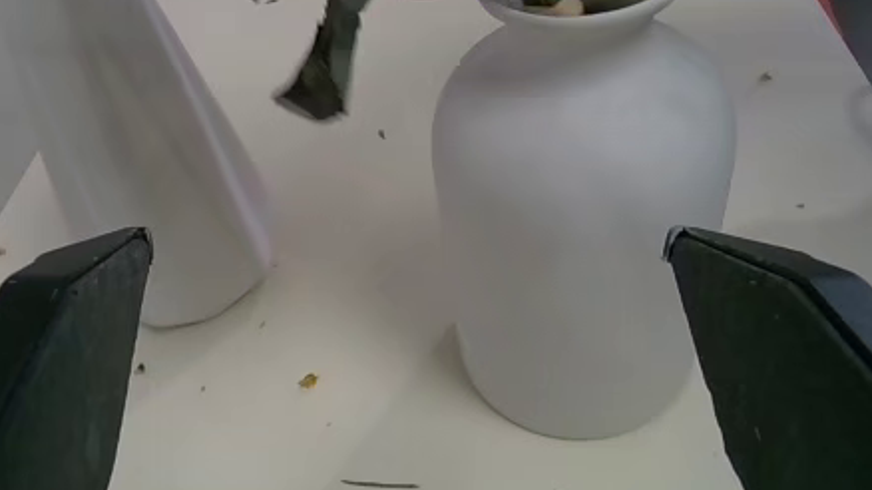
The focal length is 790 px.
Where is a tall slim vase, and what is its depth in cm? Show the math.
Location: (124, 124)
Edges: (48, 165), (201, 75)
Apparent size = √((201 − 48)² + (165 − 75)²) = 178 px
Real size ≈ 5.9 cm
Depth = focal length × real size ÷ apparent size = 790 × 5.9 ÷ 178 = 26.2 cm
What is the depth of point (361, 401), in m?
0.26
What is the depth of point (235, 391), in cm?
26.7
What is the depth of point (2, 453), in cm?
6.1
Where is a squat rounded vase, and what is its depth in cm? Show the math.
Location: (582, 216)
Edges: (438, 200), (733, 167)
Apparent size = √((733 − 438)² + (200 − 167)²) = 297 px
Real size ≈ 7.1 cm
Depth = focal length × real size ÷ apparent size = 790 × 7.1 ÷ 297 = 18.9 cm
